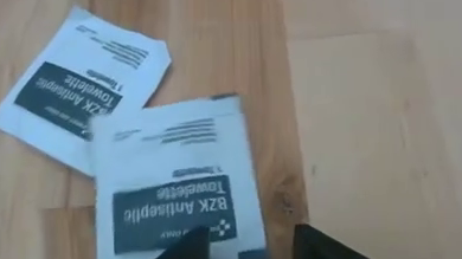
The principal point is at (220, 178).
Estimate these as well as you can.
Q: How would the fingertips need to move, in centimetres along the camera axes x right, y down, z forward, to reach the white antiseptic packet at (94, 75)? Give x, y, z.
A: (-5.5, -5.6, 2.6)
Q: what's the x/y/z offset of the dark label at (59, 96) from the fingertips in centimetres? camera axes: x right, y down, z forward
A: (-6.6, -4.8, 2.5)
